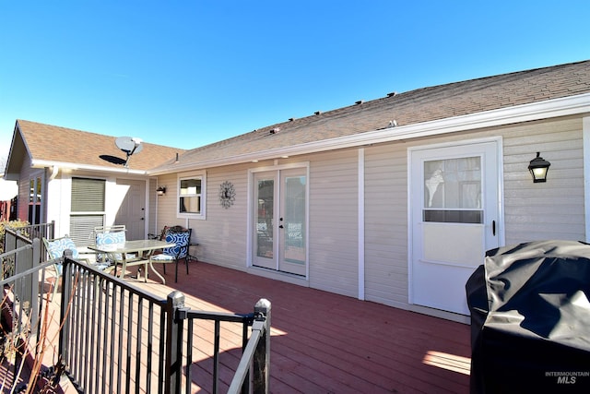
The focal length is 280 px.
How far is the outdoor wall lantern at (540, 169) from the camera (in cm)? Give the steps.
Opposite edges: (538, 151), (538, 183)
Real size ≈ 33.7 cm
Size in the image = 183 - 151 = 32 px
Distance from the camera = focal length · real size / size in the image = 280 · 33.7 / 32 = 294.9 cm
